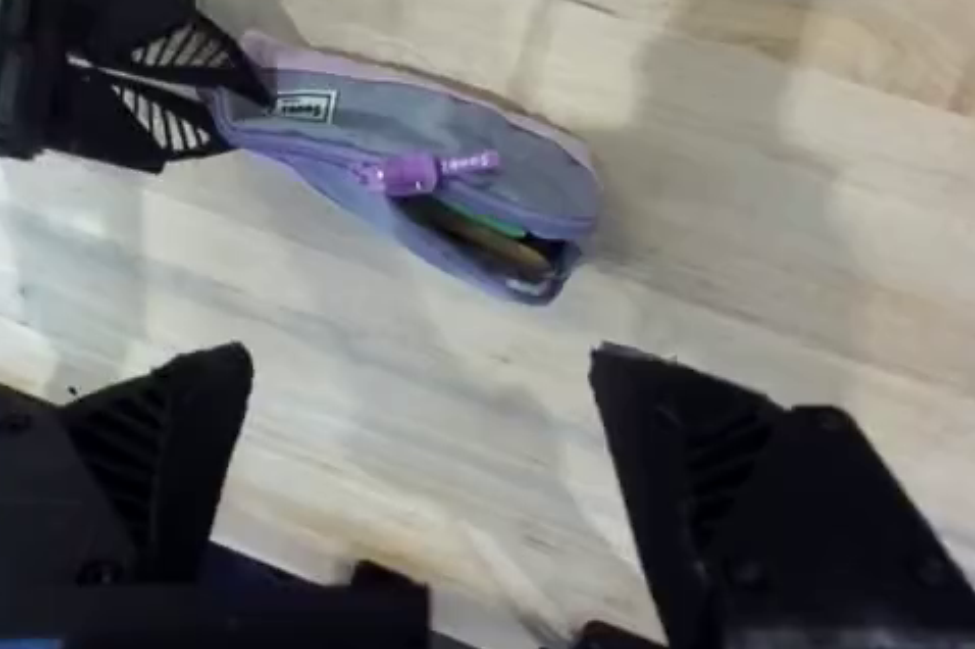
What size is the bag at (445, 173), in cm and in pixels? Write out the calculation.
Actual span ≈ 17.2 cm
Endpoints: (277, 94), (585, 240)
Apparent span = sqrt((585 - 277)^2 + (240 - 94)^2) = 341 px
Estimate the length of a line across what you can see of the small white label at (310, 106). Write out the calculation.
Actual span ≈ 3.2 cm
Endpoints: (274, 106), (335, 106)
Apparent span = 335 - 274 = 61 px
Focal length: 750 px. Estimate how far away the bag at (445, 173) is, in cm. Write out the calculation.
Distance from the camera = focal length * actual span / apparent span = 750 * 17.2 / 341 = 37.8 cm
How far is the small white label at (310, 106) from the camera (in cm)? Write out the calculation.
Distance from the camera = focal length * actual span / apparent span = 750 * 3.2 / 61 = 39.3 cm
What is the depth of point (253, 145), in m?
0.374
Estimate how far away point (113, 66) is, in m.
0.337
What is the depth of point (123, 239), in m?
0.509
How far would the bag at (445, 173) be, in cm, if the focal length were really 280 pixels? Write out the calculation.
Distance from the camera = focal length * actual span / apparent span = 280 * 17.2 / 341 = 14.1 cm
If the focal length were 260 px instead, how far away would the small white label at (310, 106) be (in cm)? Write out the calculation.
Distance from the camera = focal length * actual span / apparent span = 260 * 3.2 / 61 = 13.6 cm
